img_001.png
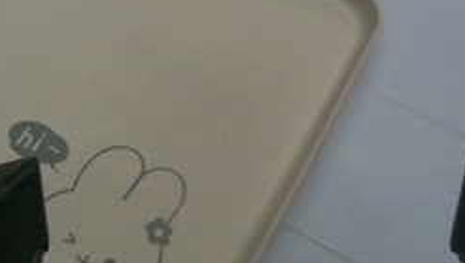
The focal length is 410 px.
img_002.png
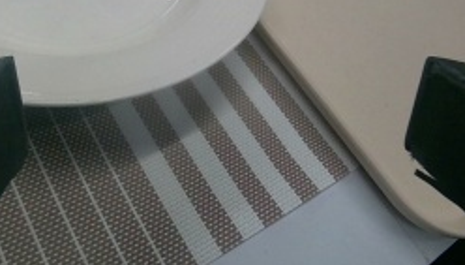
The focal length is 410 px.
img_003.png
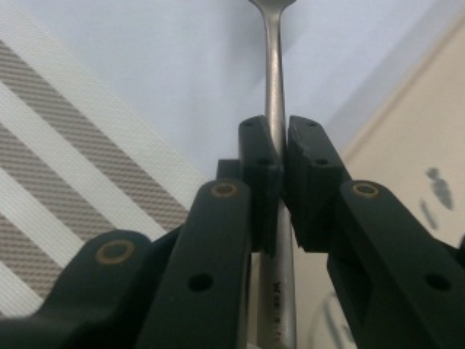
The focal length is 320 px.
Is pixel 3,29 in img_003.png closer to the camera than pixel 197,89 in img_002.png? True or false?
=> true
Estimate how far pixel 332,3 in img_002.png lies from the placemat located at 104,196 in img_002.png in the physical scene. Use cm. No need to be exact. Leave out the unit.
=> 19
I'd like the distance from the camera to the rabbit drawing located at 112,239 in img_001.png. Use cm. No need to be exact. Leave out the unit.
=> 17
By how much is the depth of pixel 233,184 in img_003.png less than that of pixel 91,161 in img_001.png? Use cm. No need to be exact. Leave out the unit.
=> 11
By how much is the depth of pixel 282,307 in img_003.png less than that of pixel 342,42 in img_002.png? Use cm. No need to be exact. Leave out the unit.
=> 16
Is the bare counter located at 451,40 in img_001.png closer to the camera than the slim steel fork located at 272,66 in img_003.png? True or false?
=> false
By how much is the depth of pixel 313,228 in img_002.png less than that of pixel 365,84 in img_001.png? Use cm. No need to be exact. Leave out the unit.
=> 4
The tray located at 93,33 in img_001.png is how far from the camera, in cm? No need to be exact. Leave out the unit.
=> 23
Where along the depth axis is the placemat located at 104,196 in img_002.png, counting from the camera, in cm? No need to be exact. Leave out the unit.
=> 17
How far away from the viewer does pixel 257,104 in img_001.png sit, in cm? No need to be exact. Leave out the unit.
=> 22
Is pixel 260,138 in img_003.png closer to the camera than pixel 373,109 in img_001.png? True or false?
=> true
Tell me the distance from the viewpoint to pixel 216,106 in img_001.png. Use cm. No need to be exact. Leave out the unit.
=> 21
